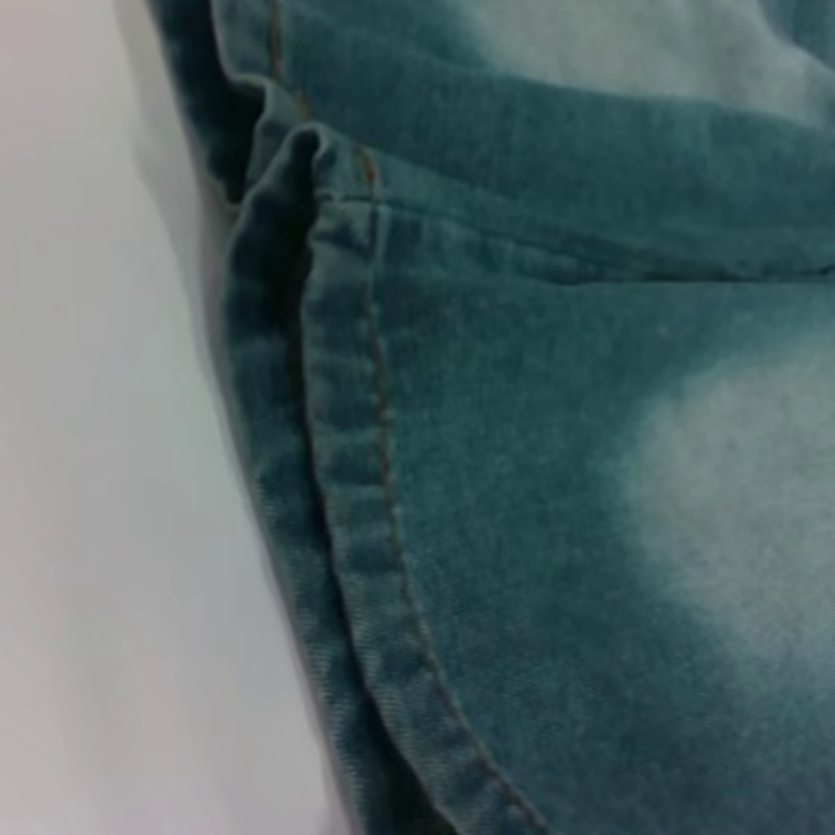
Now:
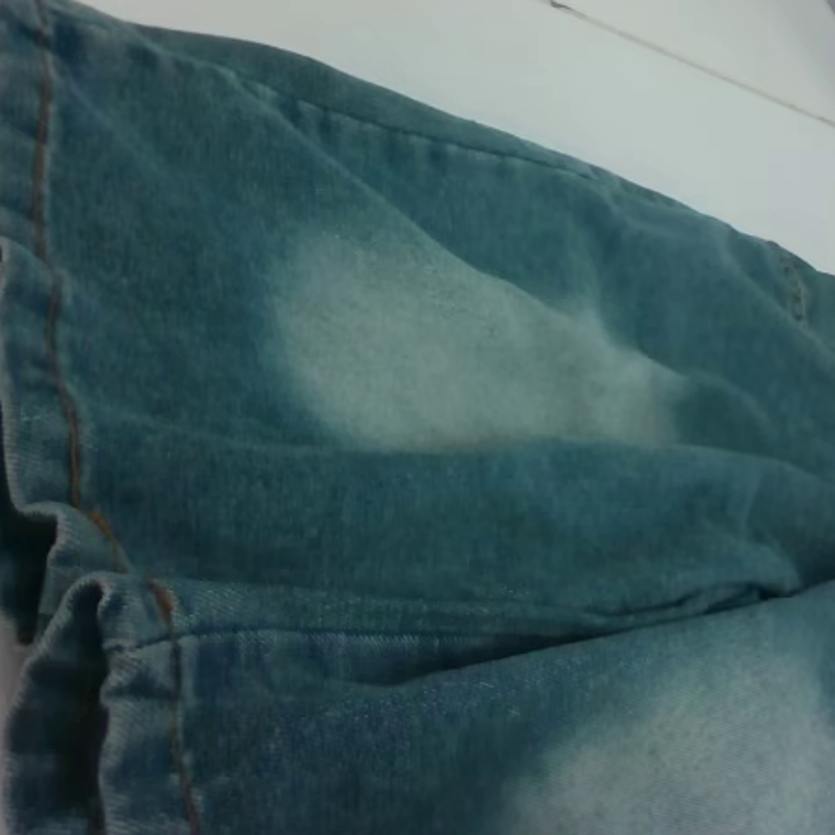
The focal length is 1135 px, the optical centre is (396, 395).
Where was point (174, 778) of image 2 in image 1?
[363, 323]
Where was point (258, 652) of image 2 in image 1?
[439, 239]
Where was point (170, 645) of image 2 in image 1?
[370, 208]
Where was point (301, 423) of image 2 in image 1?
[470, 57]
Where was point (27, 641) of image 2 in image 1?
[235, 200]
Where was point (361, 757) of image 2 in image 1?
[526, 342]
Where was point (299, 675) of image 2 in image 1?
[472, 265]
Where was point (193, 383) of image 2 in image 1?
[373, 1]
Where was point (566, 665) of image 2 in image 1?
[715, 298]
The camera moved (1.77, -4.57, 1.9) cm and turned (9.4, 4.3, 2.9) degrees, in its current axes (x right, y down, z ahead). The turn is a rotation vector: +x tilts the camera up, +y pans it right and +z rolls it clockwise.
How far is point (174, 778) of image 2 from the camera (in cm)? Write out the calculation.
Match in image 1: (363, 323)
Lens distortion: small
With the camera's turn undone = (363, 323) rotated by (-9.4, -4.3, -2.9) degrees = (278, 514)
Parallax in y = 514 − 778 = -264 px
Pixels from centre = 514 − 395 = 119 px
Depth = (focal length × move down − pixels from centre × move ahead) / parallax = (1135 × (-4.57) − 119 × 1.9) / (-264) = (-5186.95 − 226.1) / (-264) = -5413.05 / (-264) = 20.5 cm
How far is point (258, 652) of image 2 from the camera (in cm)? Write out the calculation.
Match in image 1: (439, 239)
Lens distortion: small
With the camera's turn undone = (439, 239) rotated by (-9.4, -4.3, -2.9) degrees = (350, 426)
Parallax in y = 426 − 652 = -226 px
Pixels from centre = 426 − 395 = 31 px
Depth = (focal length × move down − pixels from centre × move ahead) / parallax = (1135 × (-4.57) − 31 × 1.9) / (-226) = (-5186.95 − 58.9) / (-226) = -5245.85 / (-226) = 23.2 cm
